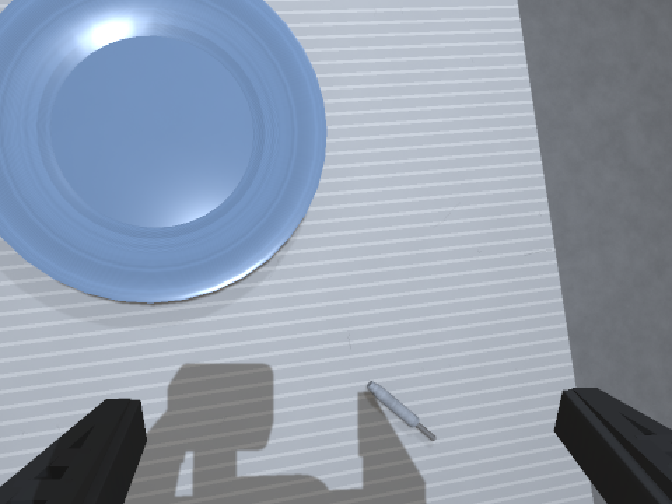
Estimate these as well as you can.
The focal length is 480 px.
i need the depth for the plug seen at (x=398, y=408)
Round it. About 32 centimeters.
i need the depth for the plate seen at (x=142, y=140)
Round it. About 30 centimeters.
i need the depth for pixel (x=457, y=37)
Round it. About 36 centimeters.
